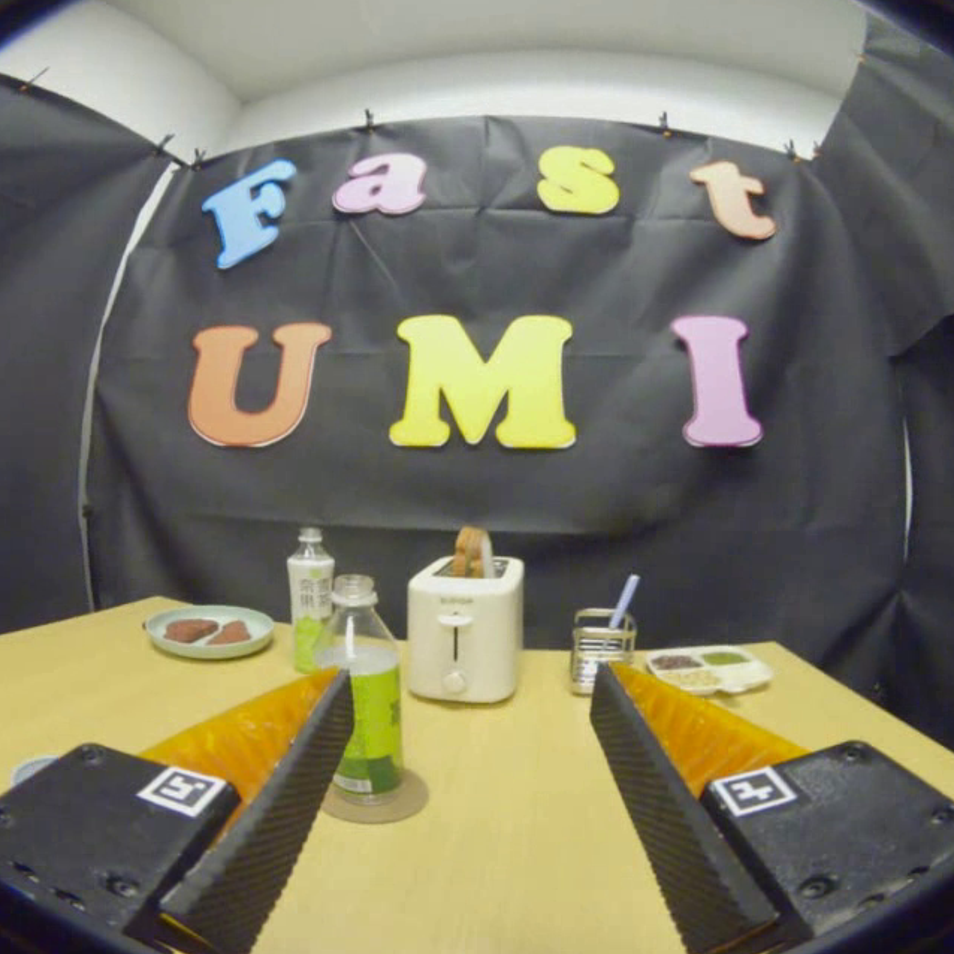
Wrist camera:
The toaster has a width of 131 mm.
Between the round coaster and the small holder, the one more in the foreground is the round coaster.
The range from the camera to the divided tray is 531 mm.
The camera sees the toaster at a depth of 515 mm.
Going straight from the bottle at (368,703) to the small holder at (601,648) covers 360 mm.
